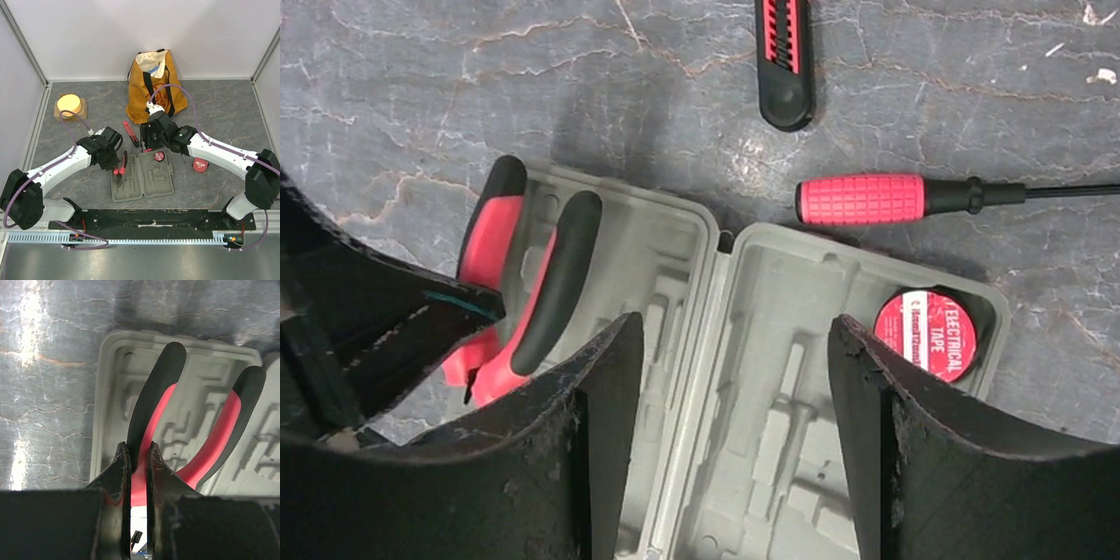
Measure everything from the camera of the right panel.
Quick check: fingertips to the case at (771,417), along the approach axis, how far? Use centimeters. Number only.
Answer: 3.9
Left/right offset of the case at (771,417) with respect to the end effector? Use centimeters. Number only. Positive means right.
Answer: 1.8
